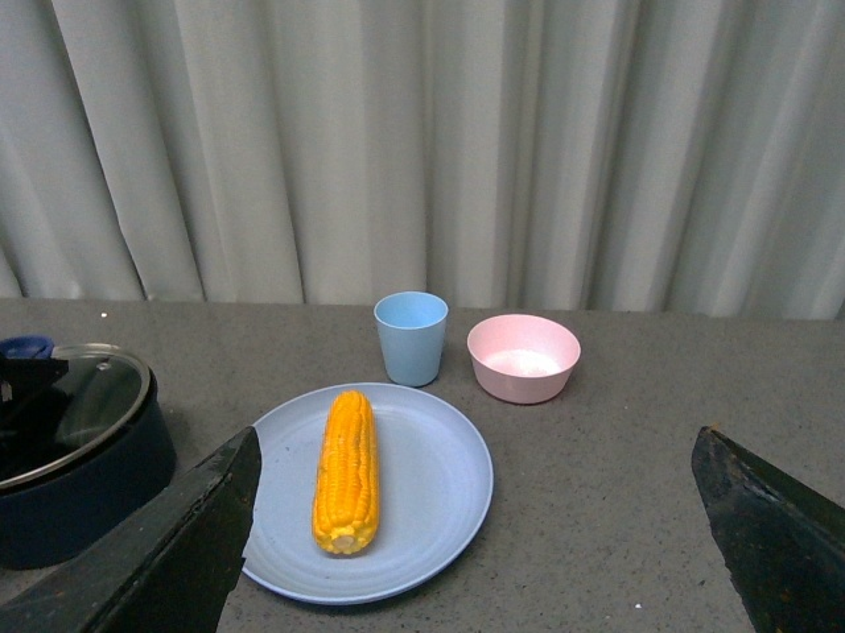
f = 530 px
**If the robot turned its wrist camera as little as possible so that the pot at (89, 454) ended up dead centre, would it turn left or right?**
left

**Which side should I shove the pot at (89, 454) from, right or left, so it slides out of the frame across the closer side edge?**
right

